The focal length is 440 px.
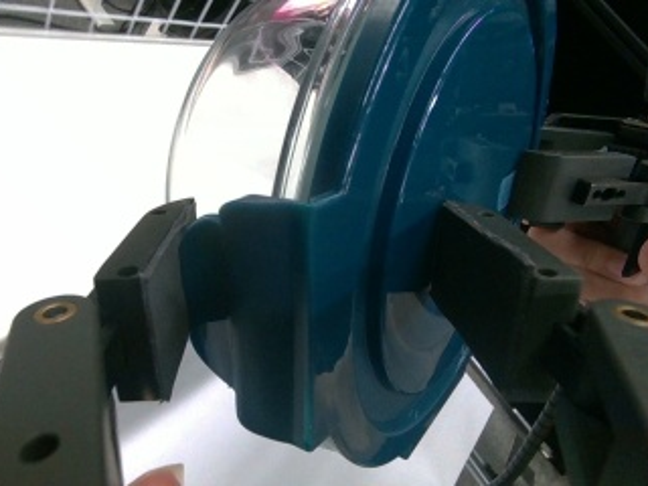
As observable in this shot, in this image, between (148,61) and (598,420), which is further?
(148,61)

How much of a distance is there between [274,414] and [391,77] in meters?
0.072

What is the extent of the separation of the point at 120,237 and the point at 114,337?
1.180ft

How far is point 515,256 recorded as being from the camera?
85 millimetres

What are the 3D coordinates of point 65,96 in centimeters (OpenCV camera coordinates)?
(-27.8, -15.8, 45.1)

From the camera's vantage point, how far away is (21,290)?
32.0 centimetres

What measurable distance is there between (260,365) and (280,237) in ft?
0.093

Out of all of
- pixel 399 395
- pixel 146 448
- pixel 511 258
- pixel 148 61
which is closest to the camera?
pixel 511 258

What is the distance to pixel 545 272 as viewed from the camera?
8.2 cm

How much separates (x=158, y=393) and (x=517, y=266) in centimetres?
7.0

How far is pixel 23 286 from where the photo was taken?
322 millimetres

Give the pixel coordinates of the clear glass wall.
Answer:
[256, 112]

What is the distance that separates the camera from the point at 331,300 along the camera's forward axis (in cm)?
8.6

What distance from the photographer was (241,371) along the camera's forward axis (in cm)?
9.2

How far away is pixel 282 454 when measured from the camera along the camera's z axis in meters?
0.400

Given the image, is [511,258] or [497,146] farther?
[497,146]

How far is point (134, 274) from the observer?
0.239 feet

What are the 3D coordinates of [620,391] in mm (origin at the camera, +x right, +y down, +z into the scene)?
(40, 20, 63)
